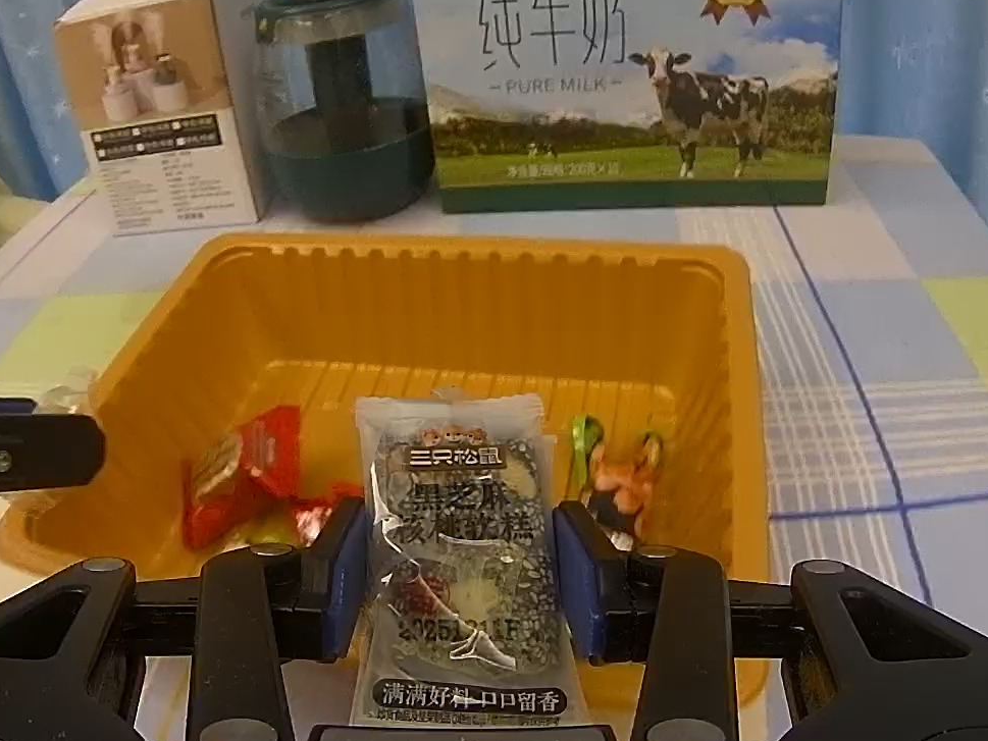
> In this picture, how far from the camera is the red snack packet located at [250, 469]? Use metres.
0.301 m
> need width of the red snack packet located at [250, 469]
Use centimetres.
3.5 cm
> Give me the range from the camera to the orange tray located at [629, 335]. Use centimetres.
35.0 cm
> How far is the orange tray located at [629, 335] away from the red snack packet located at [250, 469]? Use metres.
0.180 m
